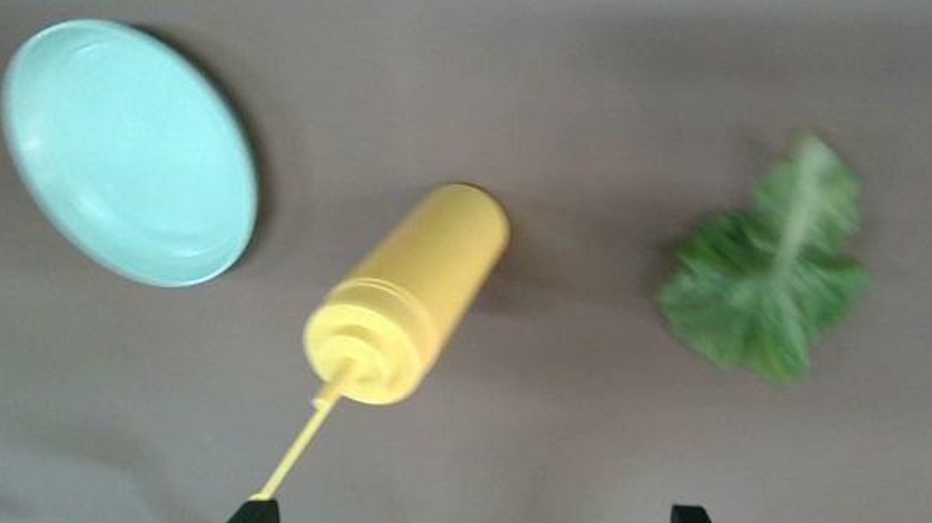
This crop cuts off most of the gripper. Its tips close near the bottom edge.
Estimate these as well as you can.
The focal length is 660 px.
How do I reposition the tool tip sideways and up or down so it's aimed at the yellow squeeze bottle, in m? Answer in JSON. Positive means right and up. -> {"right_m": -0.058, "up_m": 0.017}
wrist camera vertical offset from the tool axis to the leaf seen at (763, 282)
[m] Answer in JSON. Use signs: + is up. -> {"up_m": 0.027}
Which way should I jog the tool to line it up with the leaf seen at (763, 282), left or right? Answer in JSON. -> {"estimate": "right"}
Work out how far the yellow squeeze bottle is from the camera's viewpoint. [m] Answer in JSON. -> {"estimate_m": 0.315}
